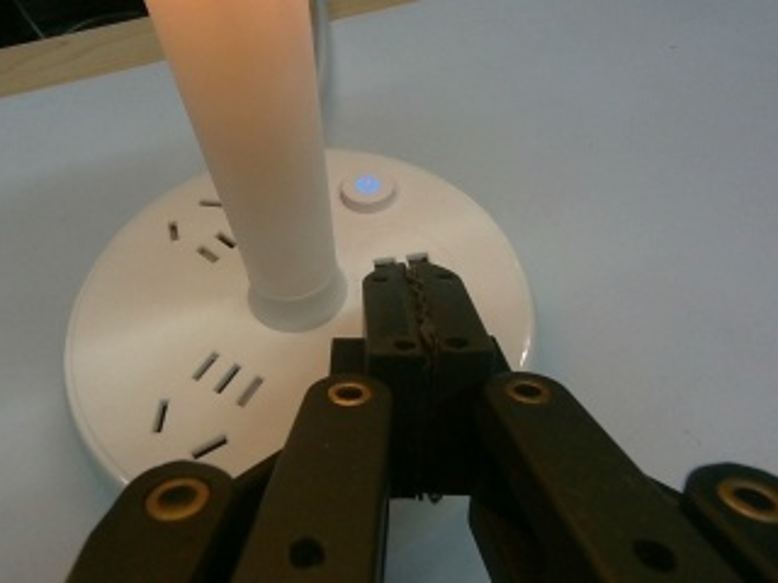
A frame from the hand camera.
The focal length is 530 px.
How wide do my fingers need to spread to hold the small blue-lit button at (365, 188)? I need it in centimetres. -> That'd be about 1.5 centimetres.
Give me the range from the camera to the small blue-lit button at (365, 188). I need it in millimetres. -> 150 millimetres or so.
